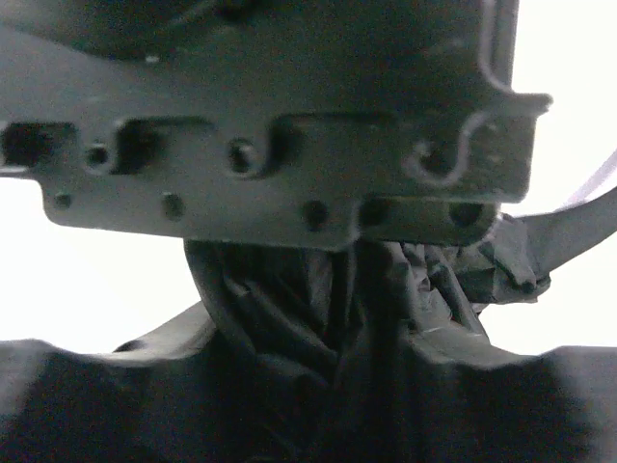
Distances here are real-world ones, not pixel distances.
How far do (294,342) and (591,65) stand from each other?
199 millimetres

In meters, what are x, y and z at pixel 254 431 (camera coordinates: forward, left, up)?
(0.099, 0.016, -0.052)

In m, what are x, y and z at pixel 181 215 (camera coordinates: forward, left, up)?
(0.054, 0.019, 0.003)

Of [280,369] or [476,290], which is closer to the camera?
[280,369]

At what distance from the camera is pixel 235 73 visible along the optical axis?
0.043 metres

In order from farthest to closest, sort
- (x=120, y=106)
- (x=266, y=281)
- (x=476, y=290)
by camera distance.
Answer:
1. (x=476, y=290)
2. (x=266, y=281)
3. (x=120, y=106)

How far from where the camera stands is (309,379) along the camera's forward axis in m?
0.099

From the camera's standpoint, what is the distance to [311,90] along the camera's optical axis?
0.041 meters

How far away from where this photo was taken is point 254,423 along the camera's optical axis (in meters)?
0.099

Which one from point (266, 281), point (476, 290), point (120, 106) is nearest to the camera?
point (120, 106)

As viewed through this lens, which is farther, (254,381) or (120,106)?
(254,381)

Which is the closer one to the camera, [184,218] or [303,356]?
[184,218]

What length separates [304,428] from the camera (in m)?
0.099

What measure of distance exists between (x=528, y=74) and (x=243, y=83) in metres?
0.180

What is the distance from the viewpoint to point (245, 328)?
0.096m

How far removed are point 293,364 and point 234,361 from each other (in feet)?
0.050

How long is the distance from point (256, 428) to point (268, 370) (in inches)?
0.67

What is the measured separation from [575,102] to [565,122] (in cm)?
1.1

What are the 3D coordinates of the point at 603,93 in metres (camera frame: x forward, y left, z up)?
(0.188, -0.147, 0.071)

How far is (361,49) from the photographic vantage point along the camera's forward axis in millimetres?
39

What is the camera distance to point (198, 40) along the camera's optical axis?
4.4cm

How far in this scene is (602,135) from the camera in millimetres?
193

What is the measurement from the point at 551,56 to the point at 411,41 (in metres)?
0.183
